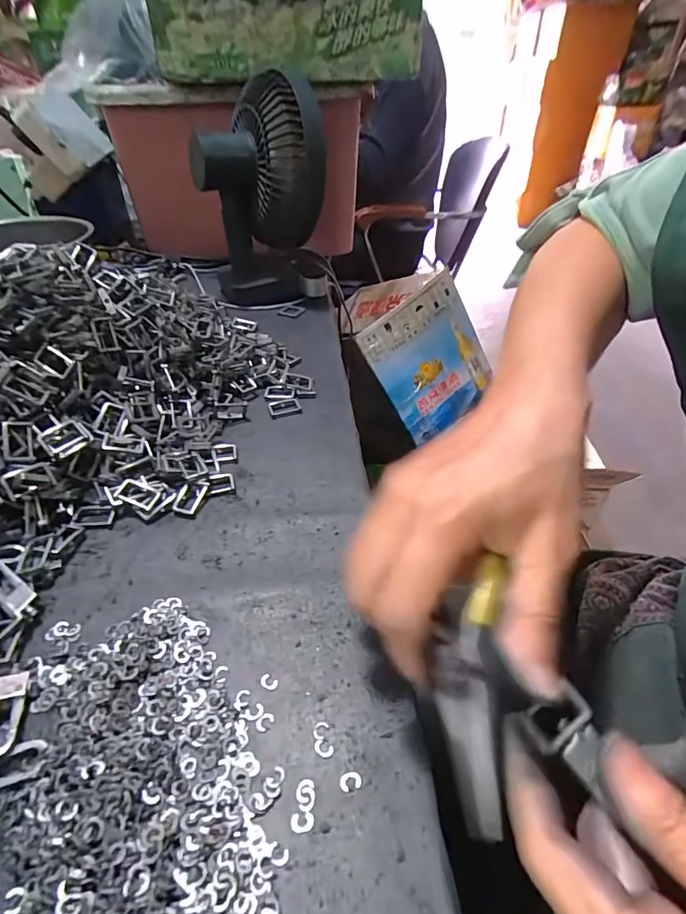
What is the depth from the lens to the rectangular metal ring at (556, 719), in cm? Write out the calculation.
Edges: (532, 738), (582, 696)
Real size across the view ≈ 2.4 cm
Size in pixels = √((582 - 532)² + (738 - 696)²) = 65 px
Focal length ≈ 480 px
Depth = focal length × real size / size in pixels = 480 × 2.4 / 65 = 17.7 cm
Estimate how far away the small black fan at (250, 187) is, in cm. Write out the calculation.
Edges: (256, 75), (286, 303)
Real size across the view ≈ 26.3 cm
Size in pixels = √((286 - 256)² + (303 - 75)²) = 230 px
Depth = focal length × real size / size in pixels = 480 × 26.3 / 230 = 54.9 cm
